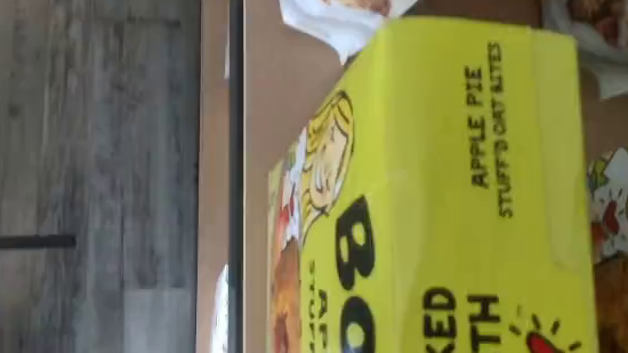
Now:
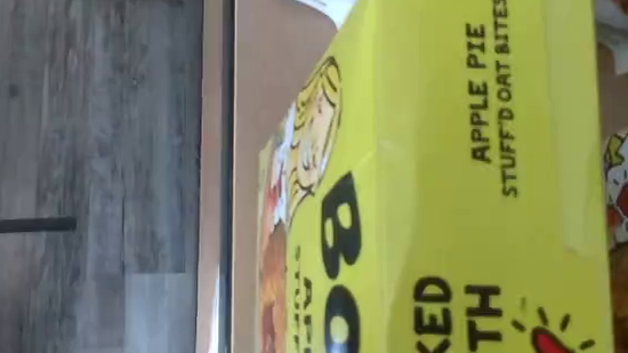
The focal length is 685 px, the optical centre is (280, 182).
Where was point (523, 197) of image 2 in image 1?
[517, 217]
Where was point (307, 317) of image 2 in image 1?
[323, 325]
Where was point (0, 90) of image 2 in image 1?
[1, 110]
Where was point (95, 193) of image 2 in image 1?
[94, 210]
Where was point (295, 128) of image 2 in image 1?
[306, 153]
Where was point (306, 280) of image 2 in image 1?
[321, 292]
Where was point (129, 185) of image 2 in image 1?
[128, 202]
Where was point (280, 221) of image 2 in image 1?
[292, 238]
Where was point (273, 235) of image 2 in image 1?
[285, 251]
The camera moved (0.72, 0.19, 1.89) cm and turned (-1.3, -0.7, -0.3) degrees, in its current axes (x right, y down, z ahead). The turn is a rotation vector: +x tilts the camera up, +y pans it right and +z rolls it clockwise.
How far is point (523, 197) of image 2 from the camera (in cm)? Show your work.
Match in image 1: (517, 217)
Lens distortion: small
Without the rotation = (517, 217) rotated by (1.3, 0.7, 0.3) degrees = (526, 203)
Parallax in y = 203 - 197 = 6 px, too small to triangulate
Depth ≈ 13.1 cm
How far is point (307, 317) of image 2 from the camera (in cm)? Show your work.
Match in image 1: (323, 325)
Lens distortion: small
Without the rotation = (323, 325) rotated by (1.3, 0.7, 0.3) degrees = (330, 309)
Parallax in x = 330 - 307 = 23 px
Pixels from centre = 330 - 280 = 50 px
Depth = (focal length × move right - pixels from centre × move ahead) / parallax = (685 × 0.72 - 50 × 1.89) / 23 = (493.2 - 94.5) / 23 = 398.7 / 23 = 17.3 cm
